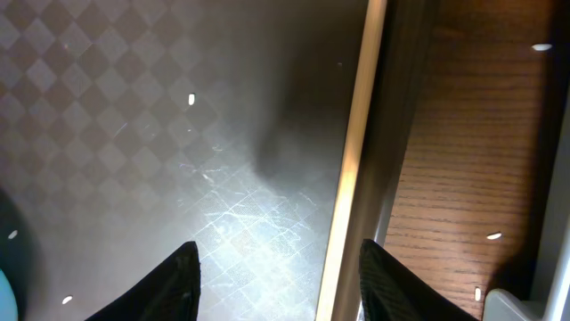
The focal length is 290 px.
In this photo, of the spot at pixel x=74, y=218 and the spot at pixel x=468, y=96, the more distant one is the spot at pixel x=74, y=218.
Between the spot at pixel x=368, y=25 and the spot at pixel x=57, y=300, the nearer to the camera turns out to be the spot at pixel x=368, y=25.
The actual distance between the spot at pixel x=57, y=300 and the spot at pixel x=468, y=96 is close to 0.240 m.
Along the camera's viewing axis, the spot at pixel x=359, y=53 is 0.122 m out.
